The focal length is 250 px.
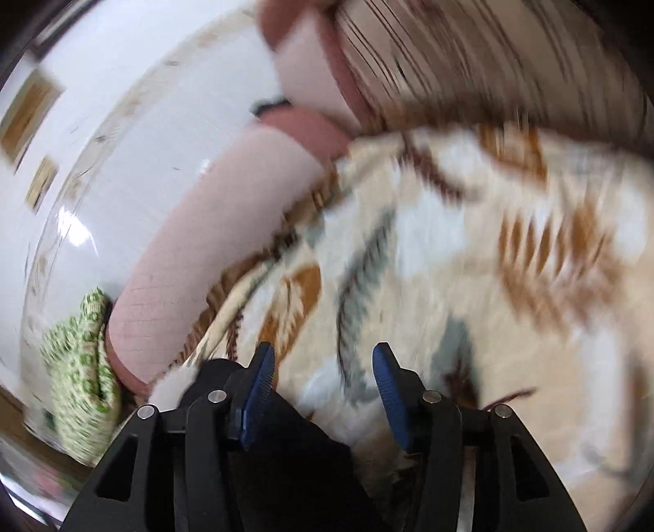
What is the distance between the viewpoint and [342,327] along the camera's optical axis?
253 millimetres

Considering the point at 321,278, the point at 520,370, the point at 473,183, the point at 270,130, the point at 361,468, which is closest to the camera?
the point at 520,370

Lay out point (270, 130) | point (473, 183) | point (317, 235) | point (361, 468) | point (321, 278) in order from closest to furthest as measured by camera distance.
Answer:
1. point (361, 468)
2. point (473, 183)
3. point (321, 278)
4. point (317, 235)
5. point (270, 130)

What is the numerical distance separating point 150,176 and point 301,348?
66.7cm

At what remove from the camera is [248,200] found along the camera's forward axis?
17.16 inches

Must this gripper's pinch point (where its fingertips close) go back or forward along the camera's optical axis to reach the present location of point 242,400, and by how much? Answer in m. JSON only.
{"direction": "back", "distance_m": 0.057}

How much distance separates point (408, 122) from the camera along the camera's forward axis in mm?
369

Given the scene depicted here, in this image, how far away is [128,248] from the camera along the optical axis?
596 millimetres

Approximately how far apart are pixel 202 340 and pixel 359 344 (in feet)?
1.07

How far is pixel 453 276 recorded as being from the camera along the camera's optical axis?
0.18m

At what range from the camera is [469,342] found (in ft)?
0.49

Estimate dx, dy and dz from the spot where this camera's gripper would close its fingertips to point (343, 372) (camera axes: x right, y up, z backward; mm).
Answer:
(18, -47, -94)

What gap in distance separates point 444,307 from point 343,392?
11.4 centimetres

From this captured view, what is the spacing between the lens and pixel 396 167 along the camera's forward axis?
35.6 centimetres

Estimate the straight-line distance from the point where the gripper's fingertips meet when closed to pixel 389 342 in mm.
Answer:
99

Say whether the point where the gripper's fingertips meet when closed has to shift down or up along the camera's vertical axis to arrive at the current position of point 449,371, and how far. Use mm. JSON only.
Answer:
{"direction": "down", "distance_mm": 22}

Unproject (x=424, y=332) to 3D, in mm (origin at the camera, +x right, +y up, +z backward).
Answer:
(76, -38, -176)

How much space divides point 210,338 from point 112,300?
543mm

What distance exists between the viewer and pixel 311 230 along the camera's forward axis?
1.365 feet

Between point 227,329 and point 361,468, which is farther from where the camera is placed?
point 227,329

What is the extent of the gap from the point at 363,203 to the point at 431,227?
0.15 metres

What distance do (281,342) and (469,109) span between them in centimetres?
43.5

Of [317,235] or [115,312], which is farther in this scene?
[115,312]

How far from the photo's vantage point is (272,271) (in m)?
0.43

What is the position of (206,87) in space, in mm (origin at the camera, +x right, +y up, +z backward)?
(-342, 570, -511)

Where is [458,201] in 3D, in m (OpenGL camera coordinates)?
(0.152, 0.091, -0.244)
